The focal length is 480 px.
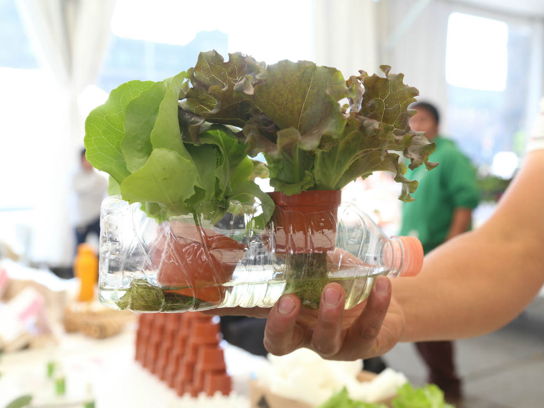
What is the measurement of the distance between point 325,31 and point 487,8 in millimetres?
2366

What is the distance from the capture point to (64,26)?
4.46 m

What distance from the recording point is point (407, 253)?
1.88ft

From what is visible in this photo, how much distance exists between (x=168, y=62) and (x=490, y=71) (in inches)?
166

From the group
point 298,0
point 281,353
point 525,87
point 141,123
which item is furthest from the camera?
point 525,87

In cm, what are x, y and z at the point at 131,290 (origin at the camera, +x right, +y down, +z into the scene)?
(-15, 9, 52)

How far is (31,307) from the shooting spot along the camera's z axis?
1.50 metres

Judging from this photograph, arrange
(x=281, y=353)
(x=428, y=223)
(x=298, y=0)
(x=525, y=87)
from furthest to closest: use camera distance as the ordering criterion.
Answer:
1. (x=525, y=87)
2. (x=298, y=0)
3. (x=428, y=223)
4. (x=281, y=353)

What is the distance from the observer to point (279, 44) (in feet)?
16.9

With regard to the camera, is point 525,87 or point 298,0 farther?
point 525,87

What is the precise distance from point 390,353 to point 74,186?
3.03 metres

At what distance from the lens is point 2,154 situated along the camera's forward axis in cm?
435

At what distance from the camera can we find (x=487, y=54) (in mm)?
6181

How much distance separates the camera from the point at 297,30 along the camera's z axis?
5297 millimetres

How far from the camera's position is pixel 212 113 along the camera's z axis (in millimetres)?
481

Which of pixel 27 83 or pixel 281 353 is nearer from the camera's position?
pixel 281 353

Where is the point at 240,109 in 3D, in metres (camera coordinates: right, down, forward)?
(-0.03, -0.10, 0.49)

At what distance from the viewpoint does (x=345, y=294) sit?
534 mm

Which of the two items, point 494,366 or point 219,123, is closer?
point 219,123

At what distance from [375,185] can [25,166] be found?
3.31 m

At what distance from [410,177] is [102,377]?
6.17ft

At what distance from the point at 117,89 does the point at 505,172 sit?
645 cm

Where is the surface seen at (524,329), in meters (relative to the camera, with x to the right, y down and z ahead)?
(1.84, 0.92, 3.48)
